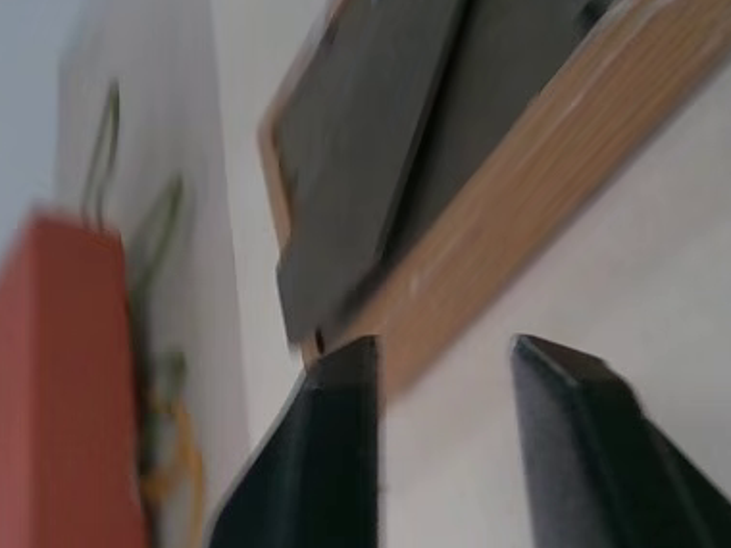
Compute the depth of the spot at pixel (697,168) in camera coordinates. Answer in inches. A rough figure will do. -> 5
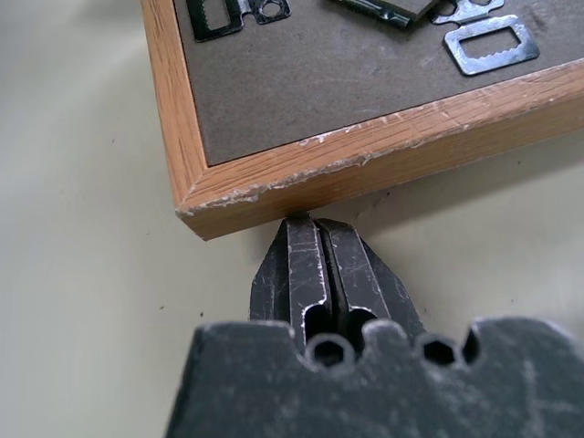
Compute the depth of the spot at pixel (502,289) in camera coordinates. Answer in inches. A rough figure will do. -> 4
